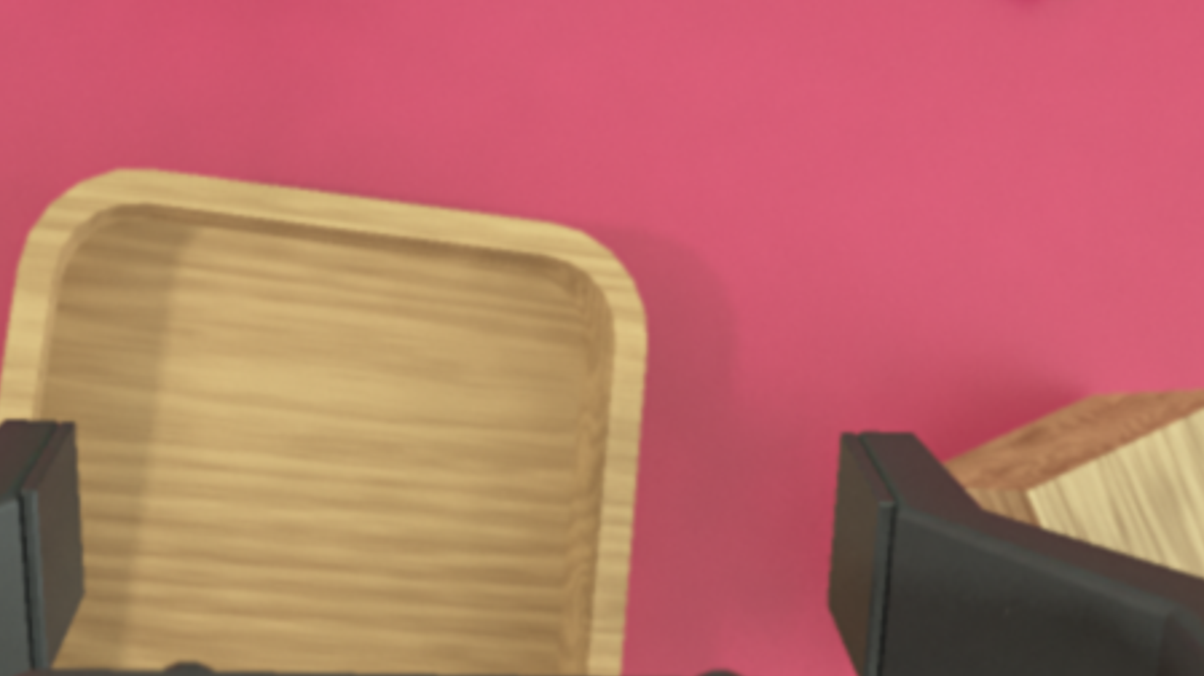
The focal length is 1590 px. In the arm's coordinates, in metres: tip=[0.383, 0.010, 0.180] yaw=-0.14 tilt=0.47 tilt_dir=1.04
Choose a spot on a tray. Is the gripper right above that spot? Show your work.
Tray: at (333, 430)
Where the gripper would land: (335, 484)
Gap right in the picture ~ 0.000 m
Gap up in the picture ~ 0.009 m
Picture right, in the arm's axes = (cos(yaw), sin(yaw)) = (cos(-0.14), sin(-0.14)) = (0.990, -0.140)
Picture up, in the arm's axes = (-sin(yaw), cos(yaw)) = (0.140, 0.990)
Move = gap right * picture right + gap up * picture up = 0.000 * (0.990, -0.140) + 0.009 * (0.140, 0.990) = (0.001, 0.009) m
Target = tip + move = (0.383, 0.010) + (0.001, 0.009) = (0.384, 0.019) m
Length of the move = sqrt(0.001**2 + 0.009**2) = 0.009 m
Lined up (within 0.02 m)? 0.009 < 0.02, so yes
